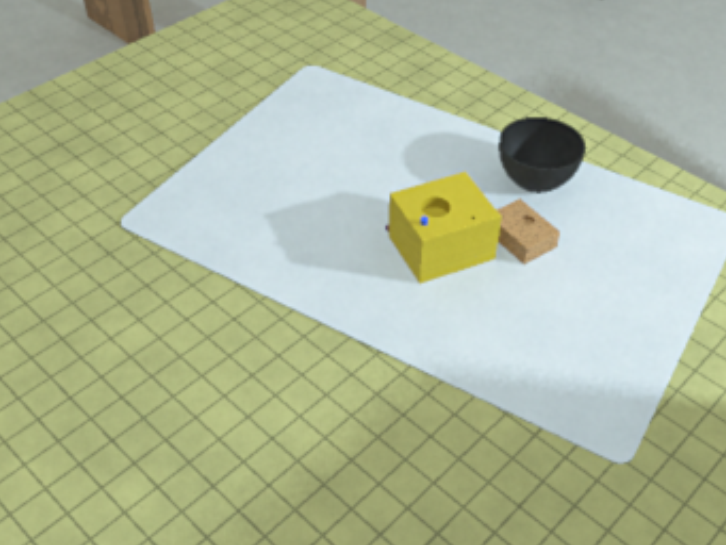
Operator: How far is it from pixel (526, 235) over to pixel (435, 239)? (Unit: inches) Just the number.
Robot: 4.5
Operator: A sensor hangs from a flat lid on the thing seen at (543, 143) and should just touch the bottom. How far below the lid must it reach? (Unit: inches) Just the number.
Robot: 1.9
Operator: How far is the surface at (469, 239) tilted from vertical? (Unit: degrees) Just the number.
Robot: 1
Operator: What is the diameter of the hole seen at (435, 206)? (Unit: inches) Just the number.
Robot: 1.2
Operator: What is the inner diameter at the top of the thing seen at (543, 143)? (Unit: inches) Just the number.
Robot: 3.7
